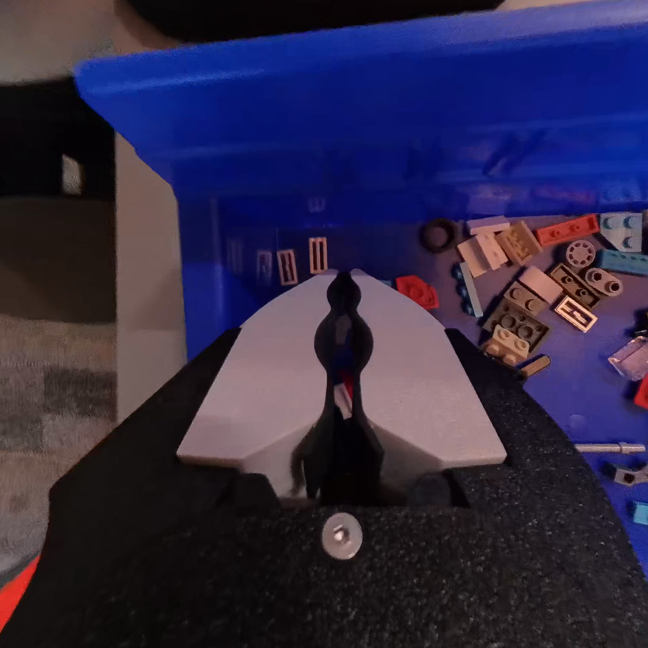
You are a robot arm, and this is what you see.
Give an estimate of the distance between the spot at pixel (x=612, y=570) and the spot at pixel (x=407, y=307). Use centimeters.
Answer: About 6.9 centimeters
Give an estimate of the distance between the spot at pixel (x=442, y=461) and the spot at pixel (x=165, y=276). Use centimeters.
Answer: About 15.6 centimeters
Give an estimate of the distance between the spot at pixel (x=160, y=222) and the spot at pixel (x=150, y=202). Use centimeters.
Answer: About 1.1 centimeters
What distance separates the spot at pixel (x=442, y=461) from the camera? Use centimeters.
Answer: About 6.5 centimeters
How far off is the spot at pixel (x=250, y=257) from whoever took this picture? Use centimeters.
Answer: About 13.5 centimeters
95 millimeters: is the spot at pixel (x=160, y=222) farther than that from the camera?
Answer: Yes
